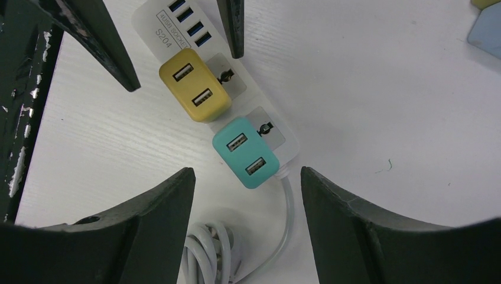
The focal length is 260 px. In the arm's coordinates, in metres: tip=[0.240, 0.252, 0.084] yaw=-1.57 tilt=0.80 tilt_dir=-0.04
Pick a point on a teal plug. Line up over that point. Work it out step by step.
Teal plug: pixel (238, 144)
Spot straight below the gripper: (246, 171)
Gap right in the picture ≈ -0.004 m
Gap up in the picture ≈ 0.015 m
Picture right, in the arm's axes = (cos(yaw), sin(yaw)) = (cos(-1.57), sin(-1.57)) = (0.001, -1.000)
Picture up, in the arm's axes = (-sin(yaw), cos(yaw)) = (1.000, 0.001)
Move = gap right × picture right + gap up × picture up = -0.004 × (0.001, -1.000) + 0.015 × (1.000, 0.001) = (0.015, 0.004) m
Goal = tip + move = (0.240, 0.252) + (0.015, 0.004) = (0.255, 0.256) m
Length of the move = √(0.015² + 0.004²) = 0.016 m
Already lined up (within 0.02 m)? 0.016 < 0.02, so yes
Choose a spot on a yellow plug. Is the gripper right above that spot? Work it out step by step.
Yellow plug: pixel (190, 81)
Spot straight below the gripper: (246, 171)
Gap right in the picture ≈ -0.032 m
Gap up in the picture ≈ 0.052 m
Picture right, in the arm's axes = (cos(yaw), sin(yaw)) = (cos(-1.57), sin(-1.57)) = (0.001, -1.000)
Picture up, in the arm's axes = (-sin(yaw), cos(yaw)) = (1.000, 0.001)
Move = gap right × picture right + gap up × picture up = -0.032 × (0.001, -1.000) + 0.052 × (1.000, 0.001) = (0.052, 0.032) m
Goal = tip + move = (0.240, 0.252) + (0.052, 0.032) = (0.292, 0.284) m
Length of the move = √(0.052² + 0.032²) = 0.061 m
Lined up (within 0.02 m)? 0.061 ≥ 0.02, so no
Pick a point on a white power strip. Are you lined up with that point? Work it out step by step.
White power strip: pixel (159, 26)
Spot straight below the gripper: (246, 171)
Gap right in the picture ≈ -0.062 m
Gap up in the picture ≈ 0.097 m
Picture right, in the arm's axes = (cos(yaw), sin(yaw)) = (cos(-1.57), sin(-1.57)) = (0.001, -1.000)
Picture up, in the arm's axes = (-sin(yaw), cos(yaw)) = (1.000, 0.001)
Move = gap right × picture right + gap up × picture up = -0.062 × (0.001, -1.000) + 0.097 × (1.000, 0.001) = (0.097, 0.062) m
Goal = tip + move = (0.240, 0.252) + (0.097, 0.062) = (0.337, 0.314) m
Length of the move = √(0.097² + 0.062²) = 0.115 m
Lined up (within 0.02 m)? 0.115 ≥ 0.02, so no
